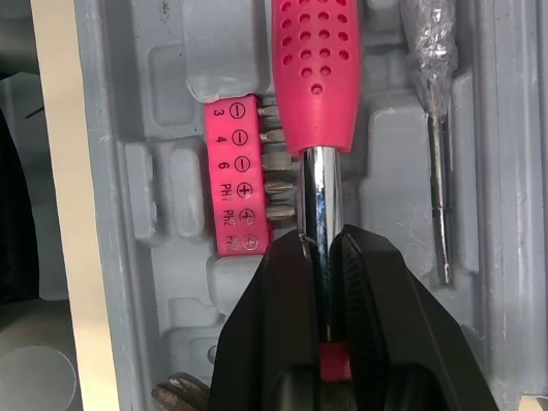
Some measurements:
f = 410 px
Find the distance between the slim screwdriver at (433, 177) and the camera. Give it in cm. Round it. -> 11
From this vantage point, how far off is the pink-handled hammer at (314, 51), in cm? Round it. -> 10
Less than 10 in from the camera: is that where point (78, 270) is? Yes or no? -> yes
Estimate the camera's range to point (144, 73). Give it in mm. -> 128
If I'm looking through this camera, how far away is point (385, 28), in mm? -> 114
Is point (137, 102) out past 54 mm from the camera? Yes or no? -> yes
